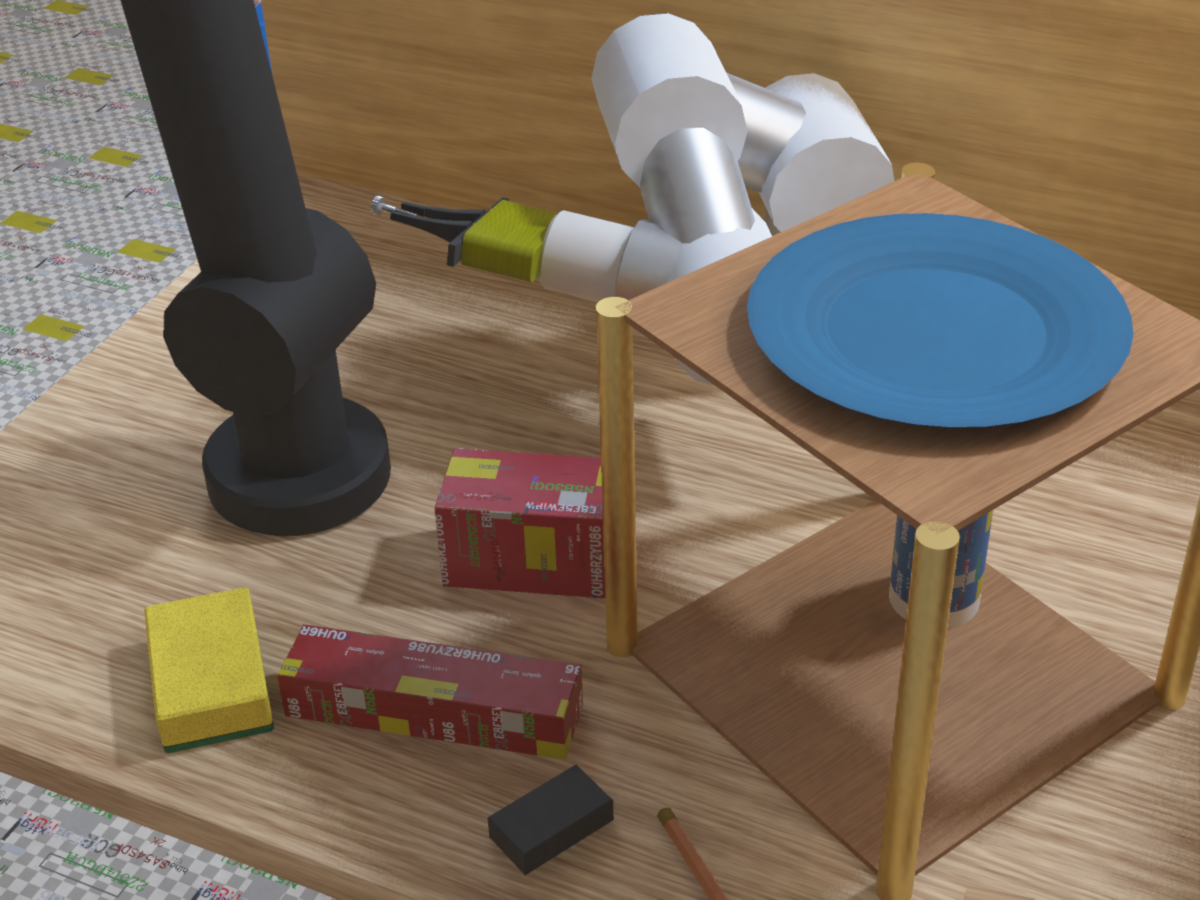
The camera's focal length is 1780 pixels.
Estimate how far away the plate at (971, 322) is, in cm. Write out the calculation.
Physical span: about 21.5 cm
Opposite edges: (748, 304), (1132, 336)
Span in the image = sqrt((1132 - 748)^2 + (336 - 304)^2) = 385 px
Distance from the camera = focal length * physical span / span in the image = 1780 * 21.5 / 385 = 99.4 cm
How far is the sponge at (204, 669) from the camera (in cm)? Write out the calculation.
Physical span: about 7.1 cm
Opposite edges: (152, 680), (261, 659)
Span in the image = sqrt((261 - 152)^2 + (680 - 659)^2) = 111 px
Distance from the camera = focal length * physical span / span in the image = 1780 * 7.1 / 111 = 113.9 cm
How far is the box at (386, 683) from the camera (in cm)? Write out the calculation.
Physical span: about 19.8 cm
Opposite edges: (281, 668), (580, 713)
Span in the image = sqrt((580 - 281)^2 + (713 - 668)^2) = 302 px
Distance from the camera = focal length * physical span / span in the image = 1780 * 19.8 / 302 = 116.7 cm
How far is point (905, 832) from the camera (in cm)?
101.4
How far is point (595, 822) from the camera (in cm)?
109.9
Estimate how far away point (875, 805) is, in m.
1.109
